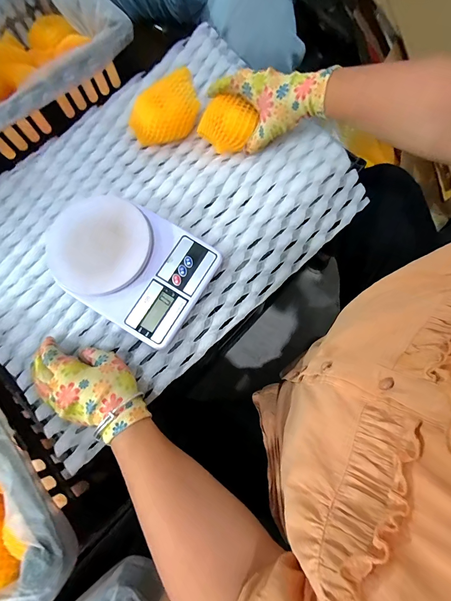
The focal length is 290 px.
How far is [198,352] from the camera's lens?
379 millimetres

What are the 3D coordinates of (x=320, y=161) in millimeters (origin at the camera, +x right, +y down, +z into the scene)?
(139, -203, 427)

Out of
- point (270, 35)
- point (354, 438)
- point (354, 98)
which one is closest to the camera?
point (354, 438)

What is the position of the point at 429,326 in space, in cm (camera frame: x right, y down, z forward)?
(15.3, 1.9, 22.0)

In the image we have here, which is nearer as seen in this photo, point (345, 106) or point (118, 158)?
point (345, 106)

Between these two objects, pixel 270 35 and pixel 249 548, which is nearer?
pixel 249 548

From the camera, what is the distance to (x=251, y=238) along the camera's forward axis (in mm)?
416

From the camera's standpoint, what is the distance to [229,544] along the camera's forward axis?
25.0 centimetres

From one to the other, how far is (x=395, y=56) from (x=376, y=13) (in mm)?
107

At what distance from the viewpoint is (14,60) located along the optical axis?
544mm

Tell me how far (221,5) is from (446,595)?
87.2 cm

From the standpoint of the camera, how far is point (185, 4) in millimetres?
721

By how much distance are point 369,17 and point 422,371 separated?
3.010ft

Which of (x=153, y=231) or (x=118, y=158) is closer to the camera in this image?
(x=153, y=231)

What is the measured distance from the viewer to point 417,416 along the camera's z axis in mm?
185

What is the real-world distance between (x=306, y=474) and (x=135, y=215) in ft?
1.135

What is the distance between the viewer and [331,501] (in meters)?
0.186

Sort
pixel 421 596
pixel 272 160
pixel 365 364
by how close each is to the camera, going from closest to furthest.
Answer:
pixel 421 596, pixel 365 364, pixel 272 160

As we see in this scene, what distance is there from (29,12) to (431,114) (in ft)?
2.698

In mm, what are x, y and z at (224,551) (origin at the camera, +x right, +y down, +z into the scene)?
(-1, 210, 245)

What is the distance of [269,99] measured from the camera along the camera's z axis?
1.277 feet

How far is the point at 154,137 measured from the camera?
1.440ft

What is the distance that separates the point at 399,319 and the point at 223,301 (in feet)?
0.708
